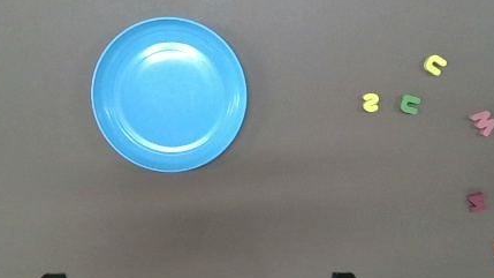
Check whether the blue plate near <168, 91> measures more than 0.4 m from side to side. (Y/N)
N
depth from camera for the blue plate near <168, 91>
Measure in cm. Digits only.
58
